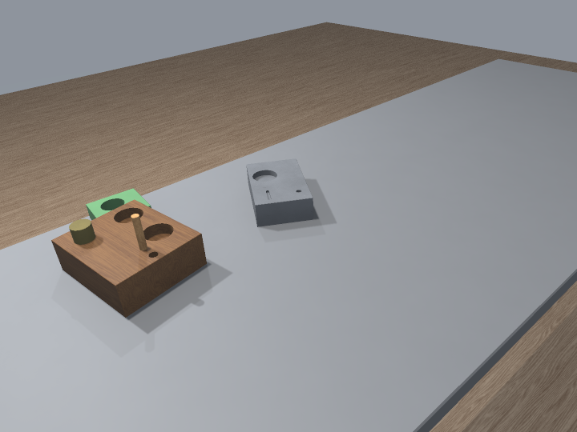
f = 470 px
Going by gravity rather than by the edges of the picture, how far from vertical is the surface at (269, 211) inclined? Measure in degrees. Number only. 0
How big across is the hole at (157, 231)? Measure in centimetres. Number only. 4
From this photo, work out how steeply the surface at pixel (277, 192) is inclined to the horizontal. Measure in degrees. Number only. 0
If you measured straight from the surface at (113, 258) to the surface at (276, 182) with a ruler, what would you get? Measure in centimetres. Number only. 30
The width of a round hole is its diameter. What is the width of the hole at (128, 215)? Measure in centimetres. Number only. 4
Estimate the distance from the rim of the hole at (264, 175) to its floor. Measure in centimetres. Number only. 1
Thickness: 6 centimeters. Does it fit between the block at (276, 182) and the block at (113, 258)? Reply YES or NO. YES
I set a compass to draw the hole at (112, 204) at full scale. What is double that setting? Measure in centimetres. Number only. 4
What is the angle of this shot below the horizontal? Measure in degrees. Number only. 33
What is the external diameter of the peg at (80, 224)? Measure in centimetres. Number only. 3
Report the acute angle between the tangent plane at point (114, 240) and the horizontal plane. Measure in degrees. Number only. 0
